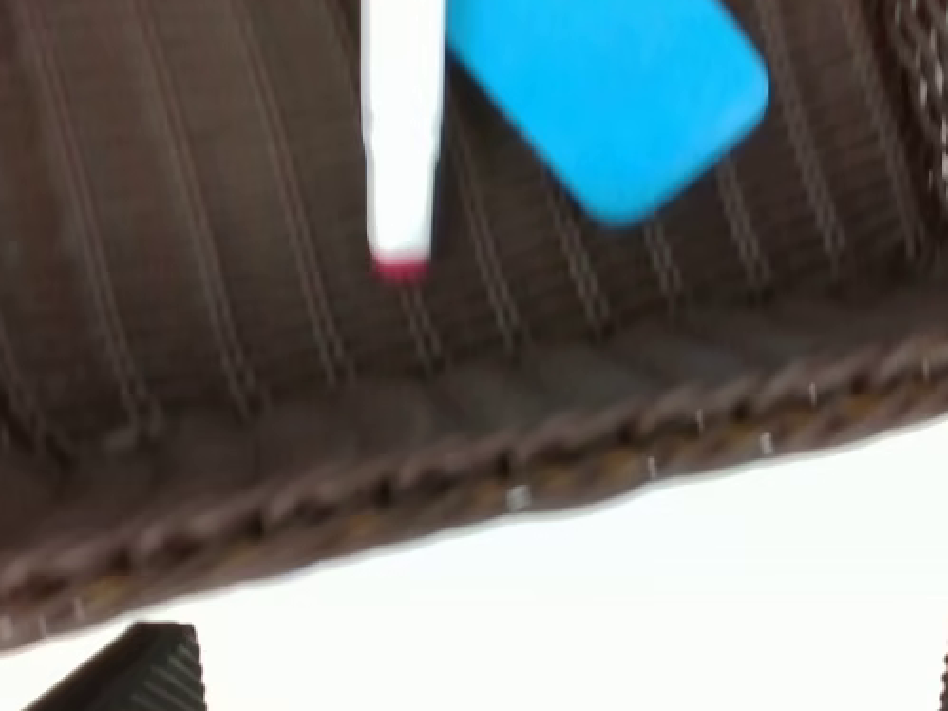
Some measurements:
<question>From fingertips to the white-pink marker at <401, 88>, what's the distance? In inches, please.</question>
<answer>About 6.0 in.</answer>
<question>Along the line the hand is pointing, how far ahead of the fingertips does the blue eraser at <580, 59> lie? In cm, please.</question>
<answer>Something like 15.3 cm.</answer>
